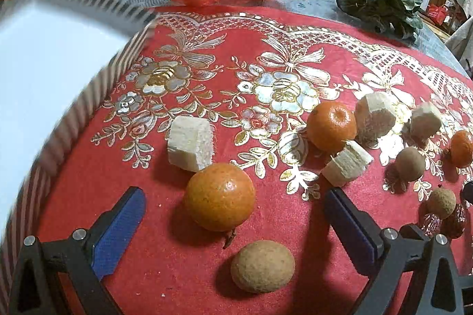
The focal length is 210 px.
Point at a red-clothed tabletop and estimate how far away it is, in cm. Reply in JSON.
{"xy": [271, 48], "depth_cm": 20.1}
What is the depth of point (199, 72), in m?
0.177
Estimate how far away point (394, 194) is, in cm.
10.9
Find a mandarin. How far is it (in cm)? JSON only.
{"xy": [220, 196], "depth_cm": 8.4}
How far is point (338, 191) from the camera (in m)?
0.099
